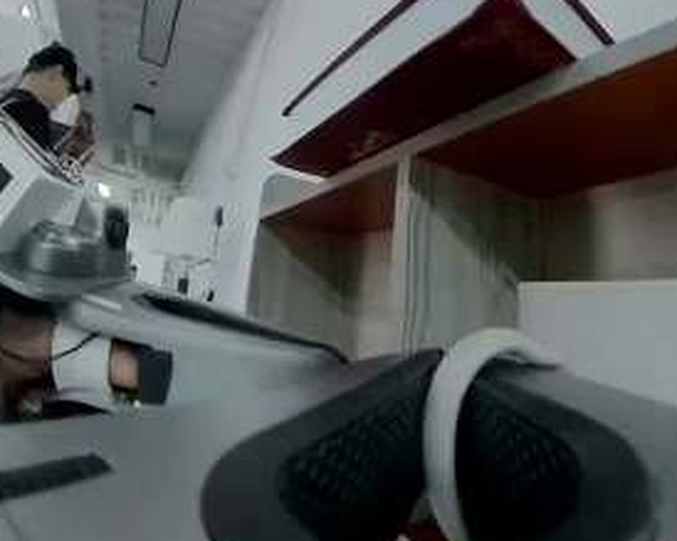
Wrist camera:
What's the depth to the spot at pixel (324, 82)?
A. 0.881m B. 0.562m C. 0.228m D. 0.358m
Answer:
C.
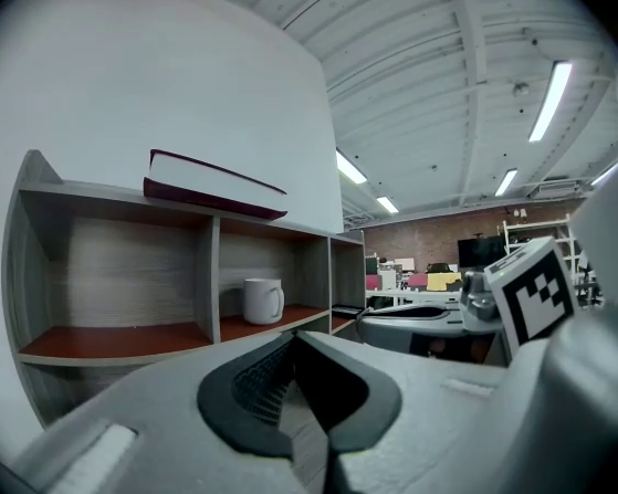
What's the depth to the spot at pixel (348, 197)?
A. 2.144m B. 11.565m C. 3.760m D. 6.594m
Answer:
C.
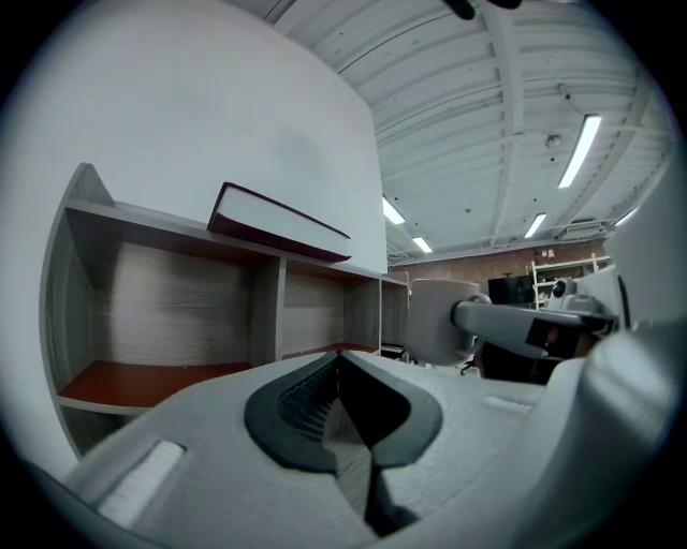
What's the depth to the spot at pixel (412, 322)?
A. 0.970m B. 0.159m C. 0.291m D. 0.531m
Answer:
B.
